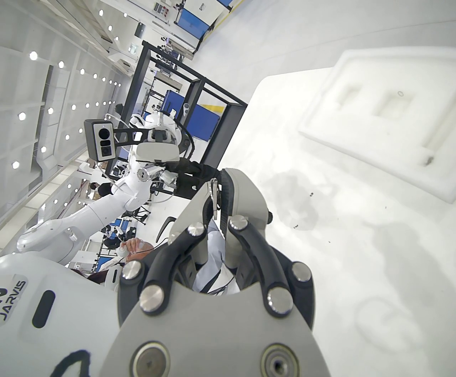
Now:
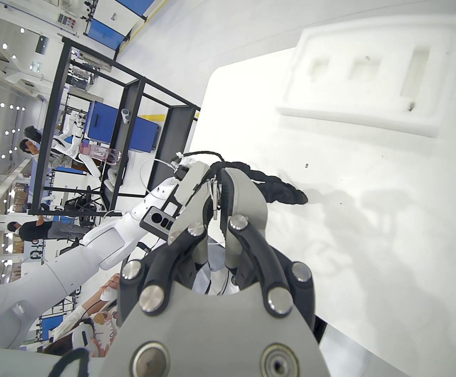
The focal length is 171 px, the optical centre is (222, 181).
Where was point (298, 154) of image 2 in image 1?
[308, 180]
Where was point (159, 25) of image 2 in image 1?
[242, 16]
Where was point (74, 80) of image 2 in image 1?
[162, 65]
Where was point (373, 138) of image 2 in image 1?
[383, 185]
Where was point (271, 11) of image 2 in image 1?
[355, 9]
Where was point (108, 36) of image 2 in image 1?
[195, 25]
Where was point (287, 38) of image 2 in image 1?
[366, 40]
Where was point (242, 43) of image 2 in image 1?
[316, 42]
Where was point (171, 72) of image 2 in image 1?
[242, 66]
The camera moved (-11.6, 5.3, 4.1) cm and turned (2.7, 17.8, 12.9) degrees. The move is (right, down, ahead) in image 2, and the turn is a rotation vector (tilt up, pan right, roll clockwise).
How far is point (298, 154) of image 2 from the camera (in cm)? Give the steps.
Same point in image 1: (308, 180)
Lens distortion: small
With the camera's turn undone = (308, 180) rotated by (-2.7, -17.8, -12.9) degrees = (248, 176)
Shift in x = 248 - 298 = -50 px
Pixels from centre = 248 - 222 = 26 px
Depth = (focal length * move right - pixels from centre * move ahead) / shift = (171 * (-11.6) - 26 * 4.1) / (-50) = (-1983.6 - 106.6) / (-50) = -2090.2 / (-50) = 41.8 cm
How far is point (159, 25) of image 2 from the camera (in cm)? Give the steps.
Same point in image 1: (242, 16)
Lens distortion: too large to triangulate
Estimated depth: about 334.8 cm
